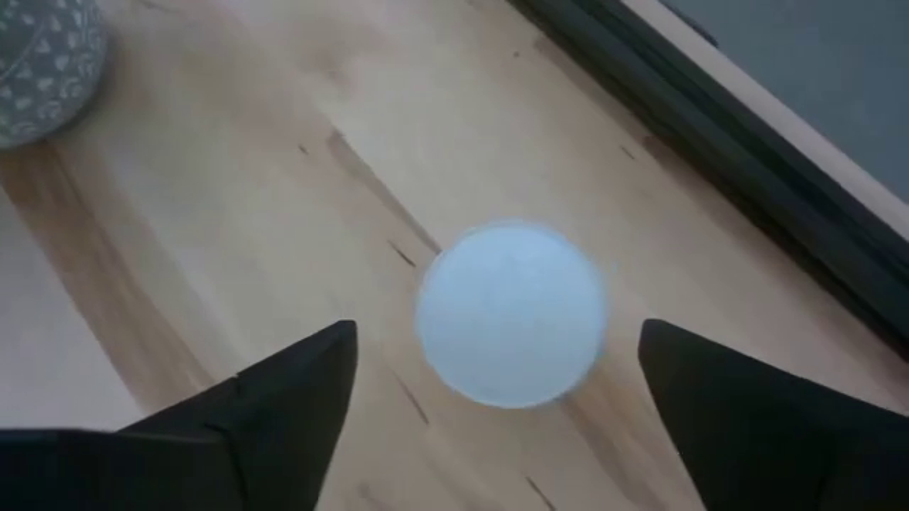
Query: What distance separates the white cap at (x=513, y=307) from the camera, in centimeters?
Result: 11.3 centimeters
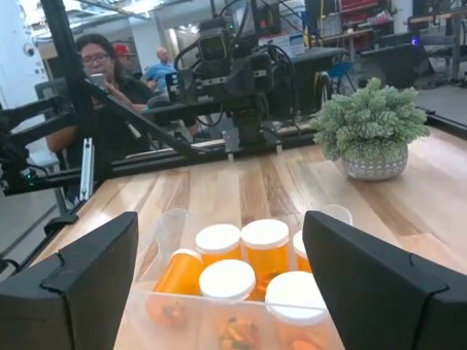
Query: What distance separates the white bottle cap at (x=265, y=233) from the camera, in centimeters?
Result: 31.9 centimeters
